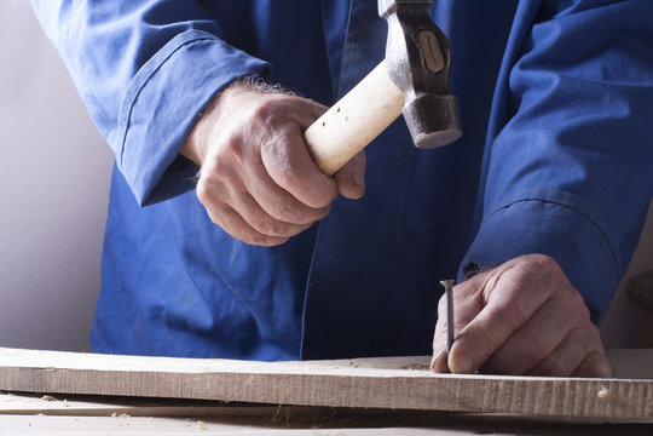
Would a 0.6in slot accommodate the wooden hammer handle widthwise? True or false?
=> False
